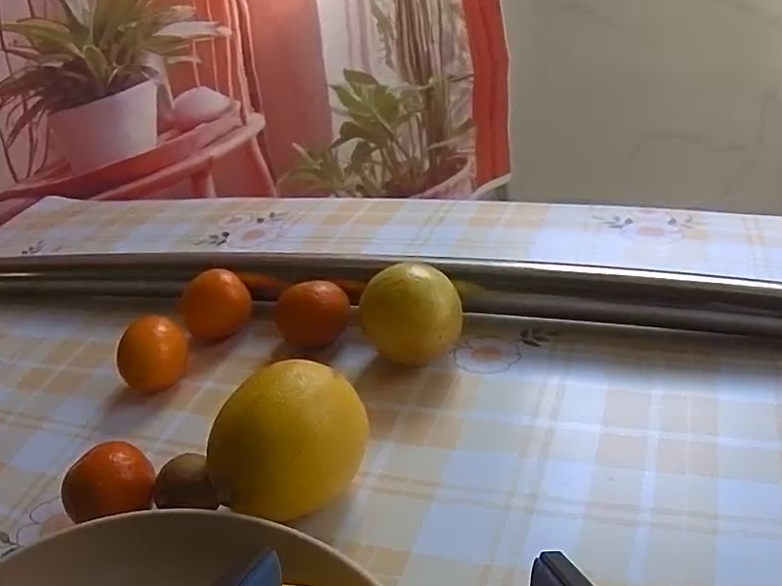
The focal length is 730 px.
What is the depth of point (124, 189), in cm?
80.4
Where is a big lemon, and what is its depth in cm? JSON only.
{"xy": [290, 435], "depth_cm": 24.2}
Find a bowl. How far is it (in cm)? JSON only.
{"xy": [107, 561], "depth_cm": 23.7}
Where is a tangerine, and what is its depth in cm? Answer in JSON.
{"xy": [111, 478], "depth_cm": 25.7}
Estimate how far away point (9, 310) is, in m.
0.452
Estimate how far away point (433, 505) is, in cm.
26.8
